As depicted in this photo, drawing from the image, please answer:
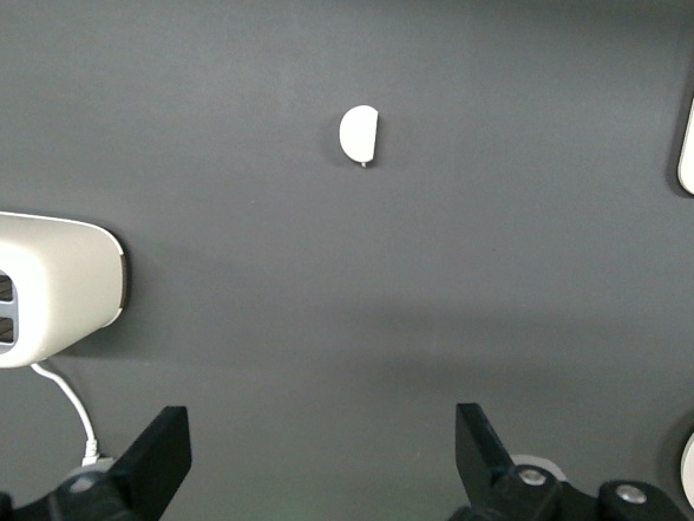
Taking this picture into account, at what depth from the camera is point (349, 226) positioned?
0.579 m

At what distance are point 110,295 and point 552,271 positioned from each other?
1.816 ft

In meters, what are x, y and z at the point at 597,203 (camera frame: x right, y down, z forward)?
(0.315, -0.071, 0.567)

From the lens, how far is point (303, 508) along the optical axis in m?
0.656

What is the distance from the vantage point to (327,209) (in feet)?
1.888

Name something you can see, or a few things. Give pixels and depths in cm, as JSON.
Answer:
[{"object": "bun", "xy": [360, 135], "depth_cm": 52.8}]

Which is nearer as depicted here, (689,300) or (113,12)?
(113,12)

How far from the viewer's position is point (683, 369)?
606mm

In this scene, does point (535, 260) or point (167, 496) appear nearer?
point (167, 496)

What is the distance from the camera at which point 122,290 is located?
0.576 metres

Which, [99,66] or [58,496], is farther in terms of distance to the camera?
[99,66]

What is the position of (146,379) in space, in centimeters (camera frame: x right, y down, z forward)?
(-27.2, 16.2, 62.2)

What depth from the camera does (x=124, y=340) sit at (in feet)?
2.010

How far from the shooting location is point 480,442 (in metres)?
0.122

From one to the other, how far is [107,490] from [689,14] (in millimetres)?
706

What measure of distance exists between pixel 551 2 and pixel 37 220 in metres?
0.667

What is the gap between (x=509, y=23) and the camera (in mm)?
530

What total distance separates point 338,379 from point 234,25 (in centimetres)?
46.1
